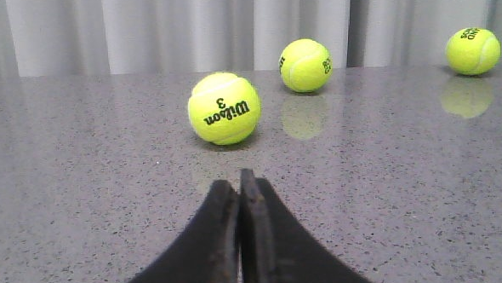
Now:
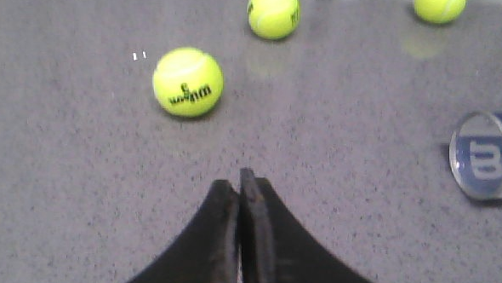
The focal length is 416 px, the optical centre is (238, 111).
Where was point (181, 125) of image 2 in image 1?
[219, 153]
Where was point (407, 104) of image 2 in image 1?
[465, 128]
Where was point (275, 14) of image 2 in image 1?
[307, 61]
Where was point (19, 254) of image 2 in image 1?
[30, 262]
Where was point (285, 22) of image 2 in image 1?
[317, 69]
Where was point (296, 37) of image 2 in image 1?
[331, 90]
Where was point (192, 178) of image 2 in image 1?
hidden
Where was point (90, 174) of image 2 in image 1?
[119, 193]
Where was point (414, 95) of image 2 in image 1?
[472, 122]
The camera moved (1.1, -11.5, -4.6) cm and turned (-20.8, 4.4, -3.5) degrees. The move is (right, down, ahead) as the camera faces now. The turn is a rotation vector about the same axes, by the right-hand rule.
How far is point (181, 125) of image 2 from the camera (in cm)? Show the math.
In image 1: (219, 153)
Lens distortion: small
With the camera's turn undone = (219, 153) rotated by (20.8, -4.4, 3.5) degrees = (188, -3)
Disparity in y = -3 − 125 = -128 px
Pixels from centre = -3 − 111 = -114 px
Depth = (focal length × move down − pixels from centre × move ahead) ÷ disparity = (416 × (-11.5) − (-114) × (-4.6)) ÷ (-128) = (-4784 − 524.4) ÷ (-128) = -5308.4 ÷ (-128) = 41.5 cm
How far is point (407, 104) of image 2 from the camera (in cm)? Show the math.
In image 1: (465, 128)
Lens distortion: small
With the camera's turn undone = (465, 128) rotated by (20.8, -4.4, 3.5) degrees = (437, -12)
Disparity in y = -12 − 104 = -116 px
Pixels from centre = -12 − 111 = -123 px
Depth = (focal length × move down − pixels from centre × move ahead) ÷ disparity = (416 × (-11.5) − (-123) × (-4.6)) ÷ (-116) = (-4784 − 565.8) ÷ (-116) = -5349.8 ÷ (-116) = 46.1 cm
